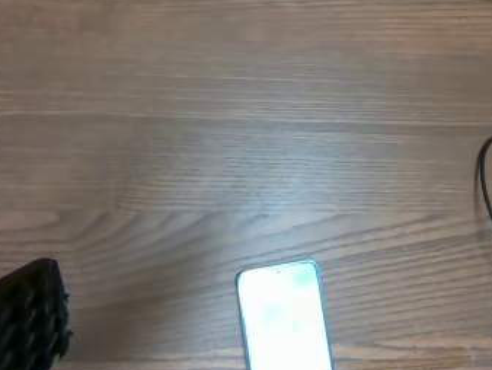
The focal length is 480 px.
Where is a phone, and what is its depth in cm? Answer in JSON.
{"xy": [287, 347], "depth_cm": 42.2}
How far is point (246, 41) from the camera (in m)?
0.495
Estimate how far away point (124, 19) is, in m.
0.473
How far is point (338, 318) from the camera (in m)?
0.444
